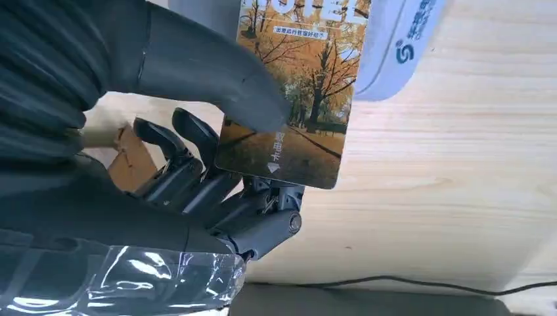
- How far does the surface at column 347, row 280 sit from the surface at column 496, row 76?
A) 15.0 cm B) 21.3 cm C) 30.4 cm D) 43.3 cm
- C
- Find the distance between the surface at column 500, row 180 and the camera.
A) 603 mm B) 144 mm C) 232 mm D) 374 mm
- C
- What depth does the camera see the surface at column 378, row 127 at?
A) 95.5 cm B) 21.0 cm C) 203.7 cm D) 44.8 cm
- B
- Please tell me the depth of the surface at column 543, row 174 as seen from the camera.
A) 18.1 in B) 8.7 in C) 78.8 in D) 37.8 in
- B
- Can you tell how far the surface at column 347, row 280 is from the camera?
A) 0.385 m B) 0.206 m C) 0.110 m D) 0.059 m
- A
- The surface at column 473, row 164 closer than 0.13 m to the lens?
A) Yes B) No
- B
